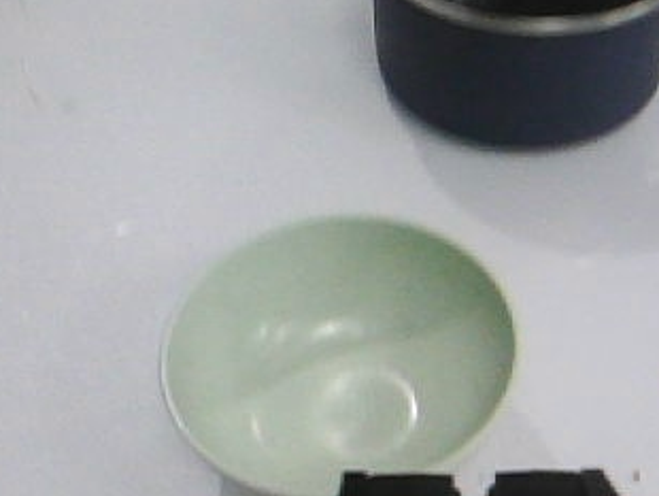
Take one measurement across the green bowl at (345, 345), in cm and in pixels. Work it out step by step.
Real size ~ 13.6 cm
Opposite edges: (166, 398), (509, 313)
Size in the image = sqrt((509 - 166)**2 + (398 - 313)**2) = 353 px
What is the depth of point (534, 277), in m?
0.495
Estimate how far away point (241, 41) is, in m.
0.601
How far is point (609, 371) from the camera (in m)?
0.460
